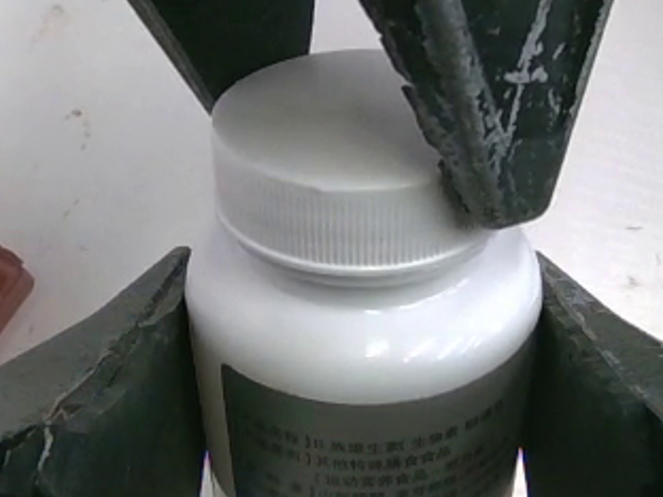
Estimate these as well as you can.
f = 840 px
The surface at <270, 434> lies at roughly 11cm from the camera.
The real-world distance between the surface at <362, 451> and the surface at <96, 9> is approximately 23cm.
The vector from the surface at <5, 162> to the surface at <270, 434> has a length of 20cm.
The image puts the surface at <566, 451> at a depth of 11cm.
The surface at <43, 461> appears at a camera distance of 7cm.
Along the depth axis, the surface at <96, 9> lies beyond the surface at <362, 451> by 18cm.
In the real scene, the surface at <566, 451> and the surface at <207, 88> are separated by 7cm, point to point.
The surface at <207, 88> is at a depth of 11cm.
